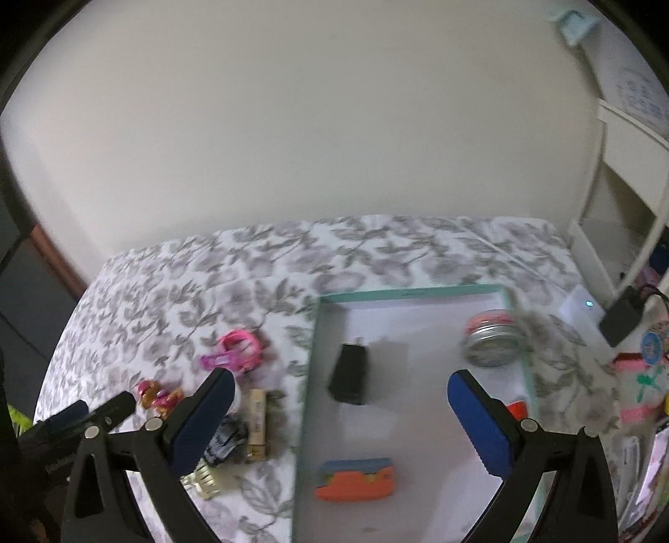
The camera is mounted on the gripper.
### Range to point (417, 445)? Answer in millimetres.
Around 208 mm.

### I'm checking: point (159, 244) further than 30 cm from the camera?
Yes.

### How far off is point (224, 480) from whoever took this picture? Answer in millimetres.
Around 209 mm.

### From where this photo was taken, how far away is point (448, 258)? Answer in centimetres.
Around 34.8 cm.

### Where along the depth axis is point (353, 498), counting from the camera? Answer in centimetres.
Around 17.2 cm.

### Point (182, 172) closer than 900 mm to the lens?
Yes.

